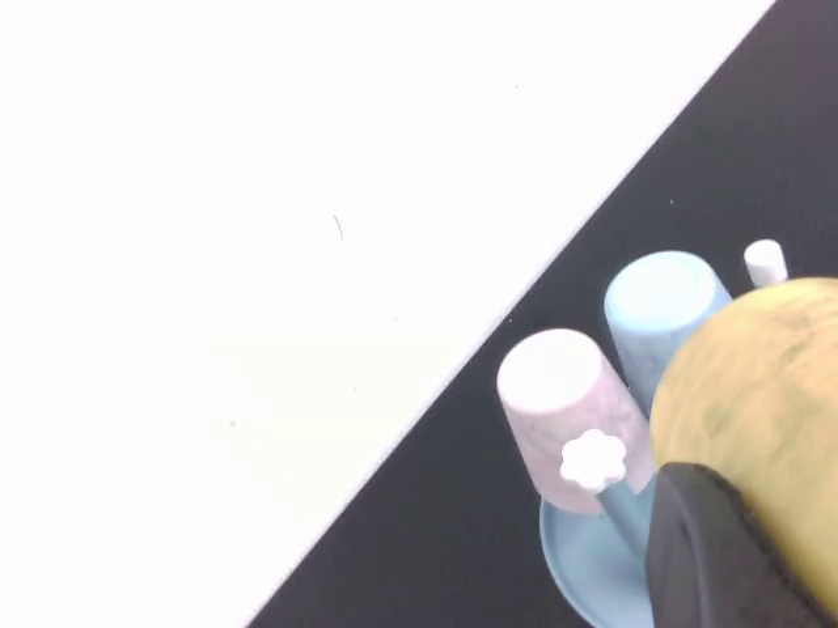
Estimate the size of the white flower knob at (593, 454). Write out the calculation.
Actual size ≈ 3.2 cm
Edges: (591, 493), (595, 429)
Size in the image = √((595 - 591)² + (493 - 429)²) = 64 px
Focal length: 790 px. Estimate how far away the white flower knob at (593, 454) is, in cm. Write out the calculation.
Distance from the camera = focal length × actual size / size in the image = 790 × 3.2 / 64 = 39.5 cm
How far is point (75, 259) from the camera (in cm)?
44.5
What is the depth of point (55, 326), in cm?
45.0
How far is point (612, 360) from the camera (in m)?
0.64
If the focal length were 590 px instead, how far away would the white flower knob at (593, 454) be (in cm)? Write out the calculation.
Distance from the camera = focal length × actual size / size in the image = 590 × 3.2 / 64 = 29.5 cm
